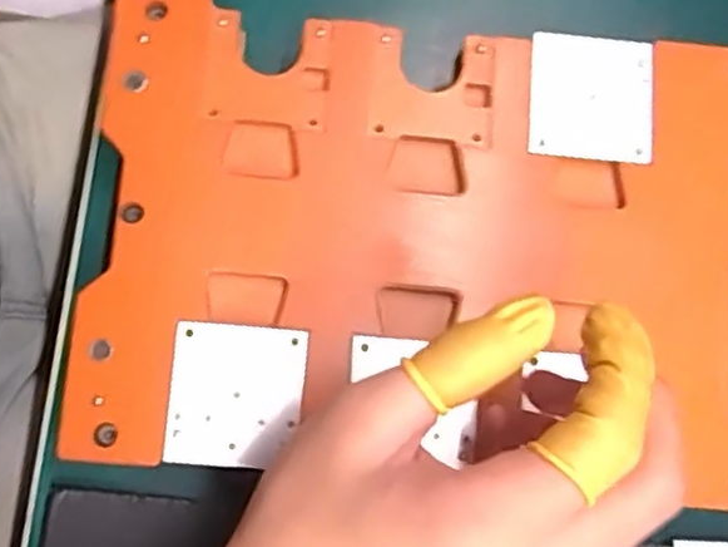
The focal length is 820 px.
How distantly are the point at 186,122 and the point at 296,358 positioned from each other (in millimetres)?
92

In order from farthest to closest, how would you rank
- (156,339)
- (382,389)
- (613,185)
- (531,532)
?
(613,185), (156,339), (382,389), (531,532)

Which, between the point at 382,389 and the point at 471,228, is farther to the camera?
the point at 471,228

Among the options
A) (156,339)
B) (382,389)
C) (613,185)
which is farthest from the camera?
(613,185)

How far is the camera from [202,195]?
289 mm

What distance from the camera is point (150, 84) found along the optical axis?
0.292 m

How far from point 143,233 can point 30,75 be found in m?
0.268

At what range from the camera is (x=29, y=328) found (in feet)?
1.653

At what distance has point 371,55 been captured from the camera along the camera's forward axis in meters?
0.303

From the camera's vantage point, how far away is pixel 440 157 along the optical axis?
302mm

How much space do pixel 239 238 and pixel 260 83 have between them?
5.8cm

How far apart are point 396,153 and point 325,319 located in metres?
0.066

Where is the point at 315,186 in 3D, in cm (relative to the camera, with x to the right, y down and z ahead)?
(-1.7, -3.1, 29.3)

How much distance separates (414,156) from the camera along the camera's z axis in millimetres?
300

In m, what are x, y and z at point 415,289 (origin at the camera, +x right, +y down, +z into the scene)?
(0.018, 0.006, 0.291)

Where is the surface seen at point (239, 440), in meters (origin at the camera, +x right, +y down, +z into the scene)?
(-0.042, 0.056, 0.275)

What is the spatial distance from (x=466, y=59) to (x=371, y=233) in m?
0.076

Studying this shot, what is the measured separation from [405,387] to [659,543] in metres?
0.152

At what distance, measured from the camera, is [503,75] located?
1.008ft

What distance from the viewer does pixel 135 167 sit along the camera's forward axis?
286 millimetres

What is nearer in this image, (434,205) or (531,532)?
(531,532)

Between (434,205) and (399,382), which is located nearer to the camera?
(399,382)

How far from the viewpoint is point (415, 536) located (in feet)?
0.641
